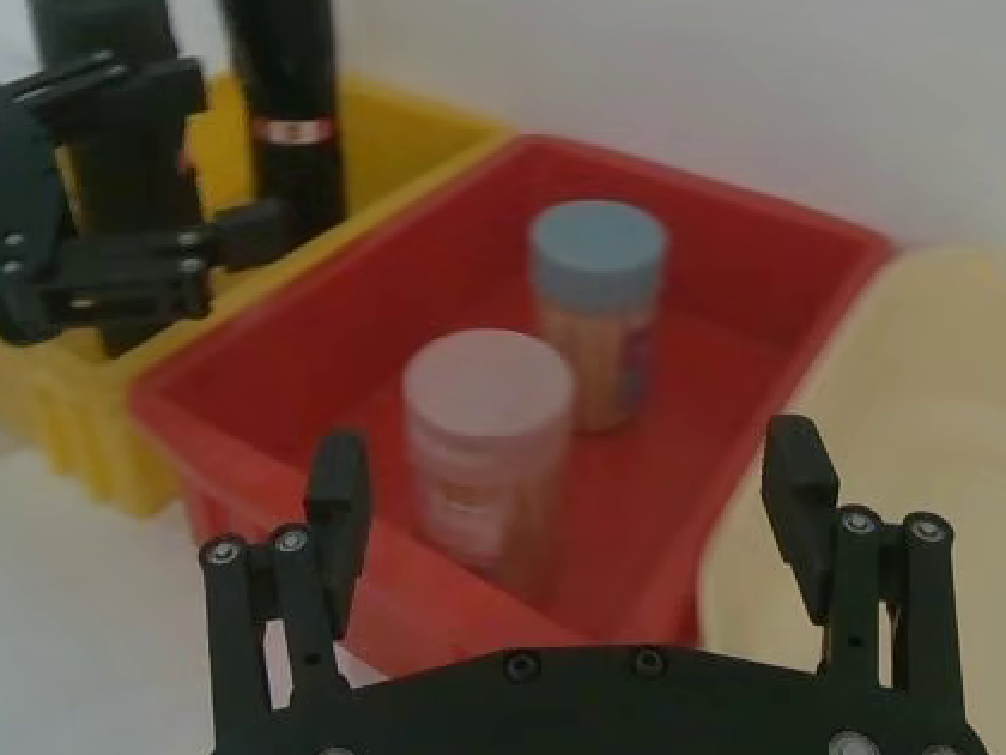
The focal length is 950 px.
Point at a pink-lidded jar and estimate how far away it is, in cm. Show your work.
Position in the image: (487, 389)
Endpoints: (407, 450), (562, 468)
Apparent size = √((562 − 407)² + (468 − 450)²) = 156 px
Real size ≈ 4.5 cm
Distance from the camera = focal length × real size ÷ apparent size = 950 × 4.5 ÷ 156 = 27.4 cm
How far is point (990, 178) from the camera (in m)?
0.36
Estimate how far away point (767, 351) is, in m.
0.40
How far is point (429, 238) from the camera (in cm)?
39.0
